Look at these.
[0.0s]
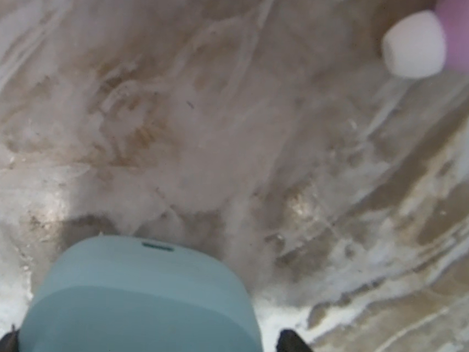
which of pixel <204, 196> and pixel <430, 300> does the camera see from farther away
pixel <430, 300>
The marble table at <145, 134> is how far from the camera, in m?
0.091
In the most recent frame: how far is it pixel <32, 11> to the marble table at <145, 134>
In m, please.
0.039
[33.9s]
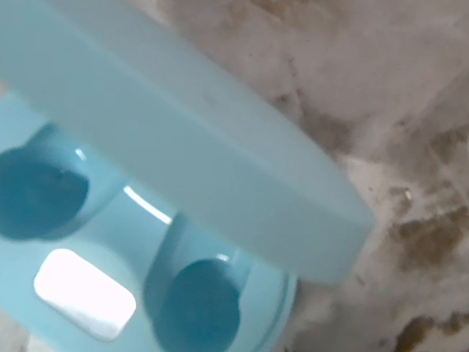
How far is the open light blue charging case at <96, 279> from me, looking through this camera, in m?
0.088
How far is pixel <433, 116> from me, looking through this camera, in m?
0.093
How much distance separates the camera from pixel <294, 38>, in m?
0.096
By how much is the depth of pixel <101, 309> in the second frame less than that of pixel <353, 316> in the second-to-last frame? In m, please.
0.032
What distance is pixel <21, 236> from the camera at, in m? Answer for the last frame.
0.091
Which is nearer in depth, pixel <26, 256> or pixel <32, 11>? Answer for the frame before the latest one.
pixel <32, 11>
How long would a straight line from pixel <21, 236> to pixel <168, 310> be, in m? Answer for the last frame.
0.026
